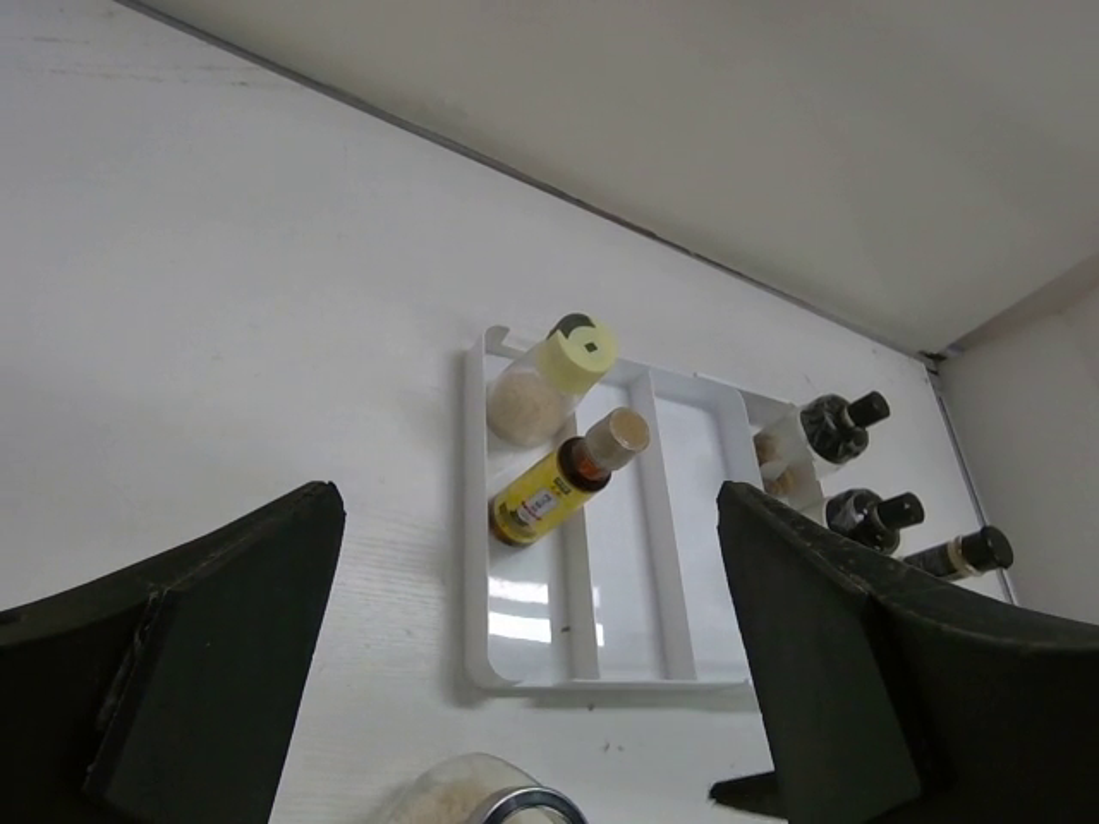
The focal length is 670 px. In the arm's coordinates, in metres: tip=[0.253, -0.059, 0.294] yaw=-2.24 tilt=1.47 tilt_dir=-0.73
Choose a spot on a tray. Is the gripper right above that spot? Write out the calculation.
Tray: at (615, 601)
Going straight down, the gripper lands at: (293, 700)
Gap right in the picture: about 0.214 m
Gap up in the picture: about 0.086 m
Picture right, in the arm's axes = (cos(yaw), sin(yaw)) = (cos(-2.24), sin(-2.24)) = (-0.620, -0.784)
Picture up, in the arm's axes = (-sin(yaw), cos(yaw)) = (0.784, -0.620)
Move = gap right * picture right + gap up * picture up = 0.214 * (-0.620, -0.784) + 0.086 * (0.784, -0.620) = (-0.065, -0.221) m
Target = tip + move = (0.253, -0.059) + (-0.065, -0.221) = (0.188, -0.280) m
Distance to move = sqrt((-0.065)^2 + (-0.221)^2) = 0.230 m
Lined up (within 0.02 m)? 0.230 >= 0.02, so no
